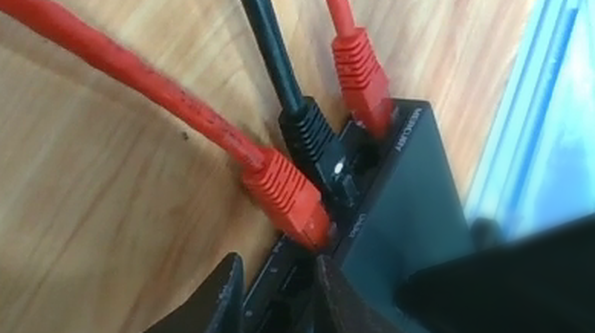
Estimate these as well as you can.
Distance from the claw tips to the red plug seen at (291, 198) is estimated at 1.9 centimeters.
